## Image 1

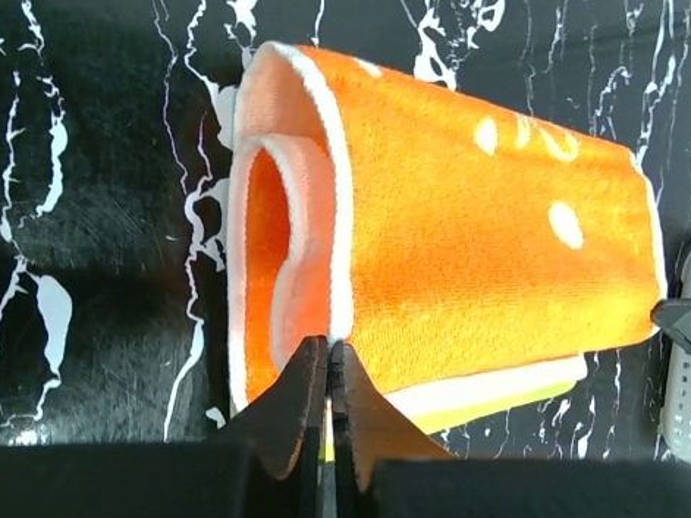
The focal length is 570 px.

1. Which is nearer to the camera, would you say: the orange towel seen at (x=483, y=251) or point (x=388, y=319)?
point (x=388, y=319)
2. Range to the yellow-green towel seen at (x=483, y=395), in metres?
about 0.229 m
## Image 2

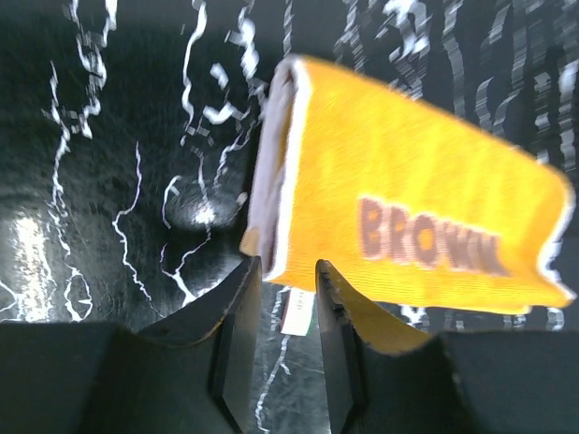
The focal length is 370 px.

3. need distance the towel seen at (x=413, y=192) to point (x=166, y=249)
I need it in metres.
about 0.151 m
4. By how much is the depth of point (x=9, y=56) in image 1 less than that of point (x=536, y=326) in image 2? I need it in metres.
0.194 m
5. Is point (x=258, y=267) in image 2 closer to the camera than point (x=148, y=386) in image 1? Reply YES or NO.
YES
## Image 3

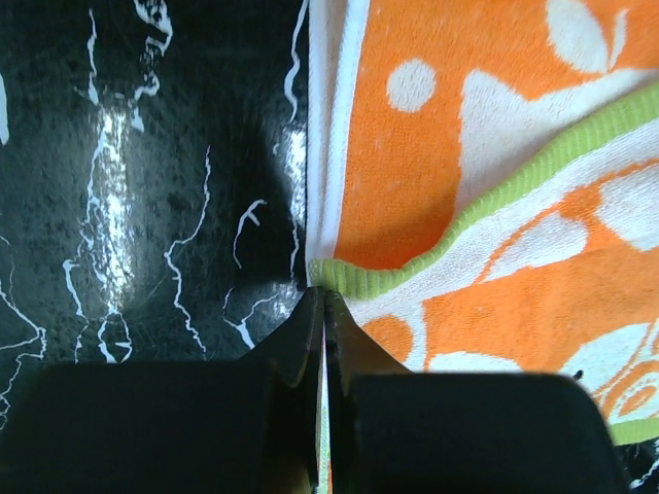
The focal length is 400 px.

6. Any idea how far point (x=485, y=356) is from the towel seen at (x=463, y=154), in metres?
about 0.103 m
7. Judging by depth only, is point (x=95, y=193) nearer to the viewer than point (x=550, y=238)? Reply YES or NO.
YES
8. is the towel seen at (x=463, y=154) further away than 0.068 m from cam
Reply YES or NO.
YES
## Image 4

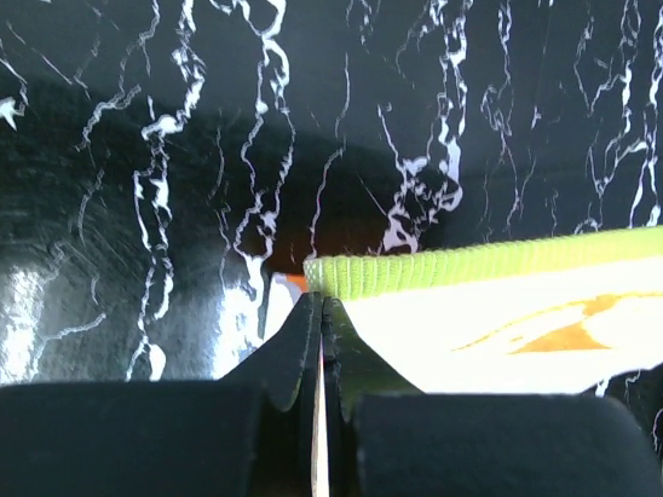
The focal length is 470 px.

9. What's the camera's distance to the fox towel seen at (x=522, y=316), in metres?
about 0.181 m
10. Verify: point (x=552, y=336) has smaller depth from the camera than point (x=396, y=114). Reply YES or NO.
YES
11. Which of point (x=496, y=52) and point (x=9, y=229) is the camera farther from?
point (x=496, y=52)
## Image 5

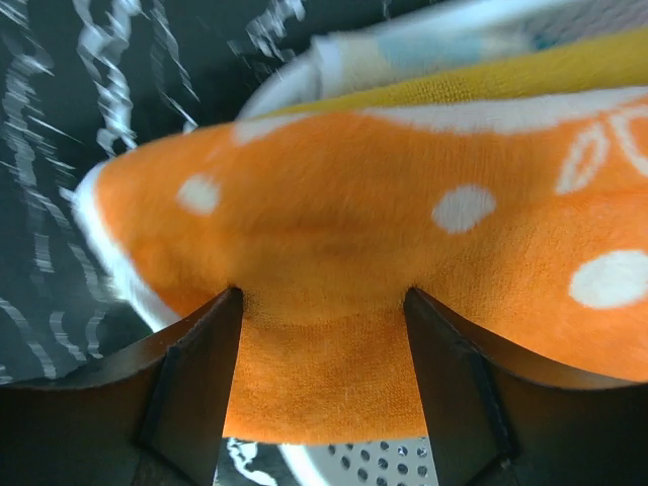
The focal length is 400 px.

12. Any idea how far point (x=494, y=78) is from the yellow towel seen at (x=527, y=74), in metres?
about 0.012 m
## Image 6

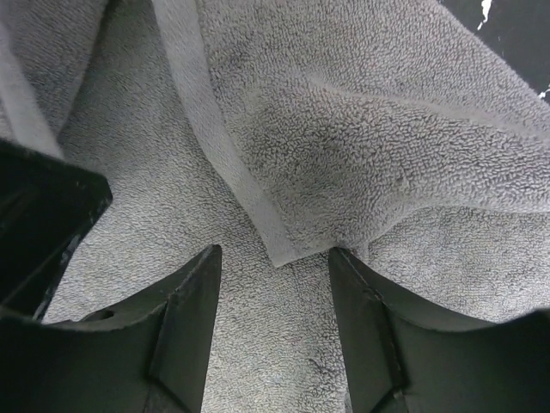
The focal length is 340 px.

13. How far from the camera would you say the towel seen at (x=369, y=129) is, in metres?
about 0.130 m
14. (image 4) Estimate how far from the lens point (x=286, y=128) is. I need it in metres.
about 0.294 m
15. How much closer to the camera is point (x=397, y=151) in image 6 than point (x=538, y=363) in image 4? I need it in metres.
0.076 m
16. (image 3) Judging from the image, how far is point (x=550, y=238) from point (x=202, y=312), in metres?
about 0.146 m
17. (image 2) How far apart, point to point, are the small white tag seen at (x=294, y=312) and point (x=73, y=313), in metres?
about 0.121 m
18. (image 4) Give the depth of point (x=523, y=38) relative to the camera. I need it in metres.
about 0.354 m
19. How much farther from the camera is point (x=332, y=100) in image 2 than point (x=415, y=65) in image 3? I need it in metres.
0.057 m
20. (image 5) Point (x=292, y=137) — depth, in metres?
about 0.135 m
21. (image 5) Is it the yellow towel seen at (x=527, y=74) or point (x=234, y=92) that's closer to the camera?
the yellow towel seen at (x=527, y=74)
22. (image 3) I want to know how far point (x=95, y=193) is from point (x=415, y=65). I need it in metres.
about 0.116 m
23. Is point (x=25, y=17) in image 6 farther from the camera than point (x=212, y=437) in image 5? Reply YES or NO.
YES
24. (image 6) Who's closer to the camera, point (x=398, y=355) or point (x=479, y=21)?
point (x=398, y=355)
